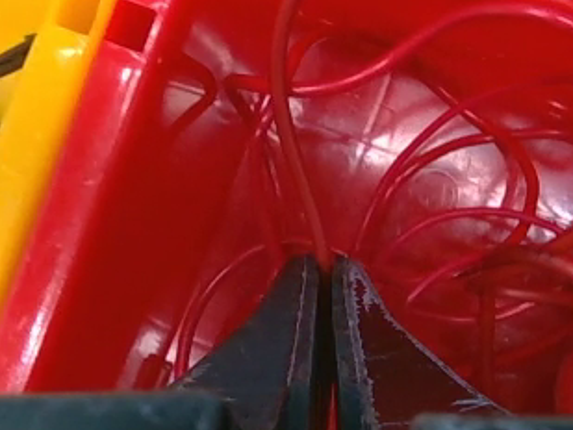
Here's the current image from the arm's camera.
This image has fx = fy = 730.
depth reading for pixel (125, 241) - 130 millimeters
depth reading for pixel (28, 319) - 116 millimeters
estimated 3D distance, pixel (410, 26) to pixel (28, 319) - 84 millimeters
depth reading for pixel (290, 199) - 175 millimeters
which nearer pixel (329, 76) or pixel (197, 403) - pixel (197, 403)
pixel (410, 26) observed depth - 136 millimeters
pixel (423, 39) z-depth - 124 millimeters
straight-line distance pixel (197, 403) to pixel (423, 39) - 101 millimeters
